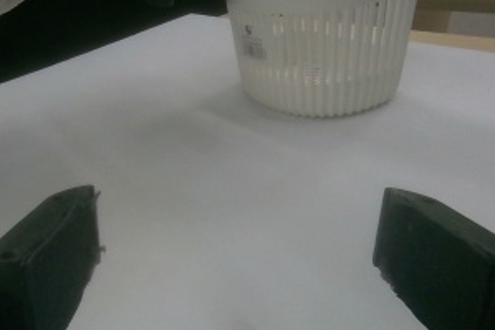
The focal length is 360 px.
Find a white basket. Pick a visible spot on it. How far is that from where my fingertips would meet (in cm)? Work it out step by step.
Where the fingertips would meet: at (231, 201), depth ≈ 11.2 cm
White basket: at (321, 30), depth ≈ 25.5 cm
Ahead = object depth − fingertip depth = 25.5 − 11.2 = 14.3 cm
Right of the fingertips ≈ 7.6 cm
Down from the fingertips ≈ -11.3 cm
Total distance = √(ahead² + right² + down²) = √(14.3² + 7.6² + (-11.3)²) = 19.7 cm
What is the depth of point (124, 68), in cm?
46.5
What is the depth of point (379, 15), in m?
0.251
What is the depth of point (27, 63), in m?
0.593
